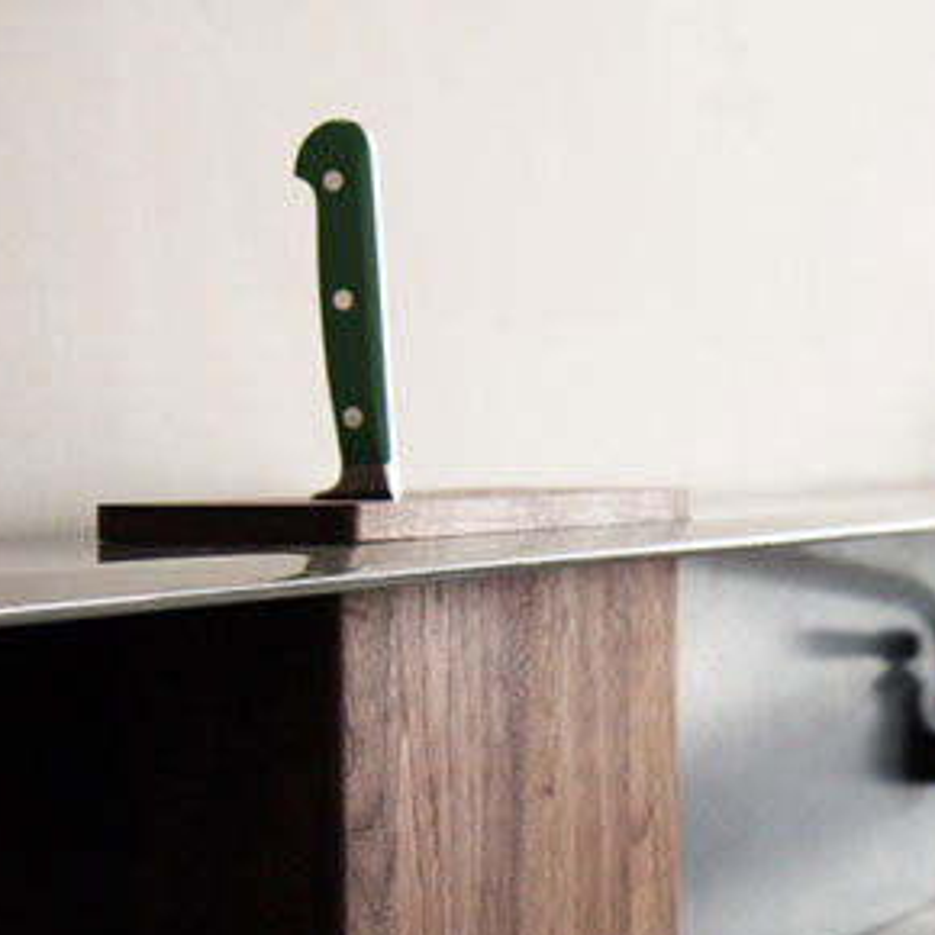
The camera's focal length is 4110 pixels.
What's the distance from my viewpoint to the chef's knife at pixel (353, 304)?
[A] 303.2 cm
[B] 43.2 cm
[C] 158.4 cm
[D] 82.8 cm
C
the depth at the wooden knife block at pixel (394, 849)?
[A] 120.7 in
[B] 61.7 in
B
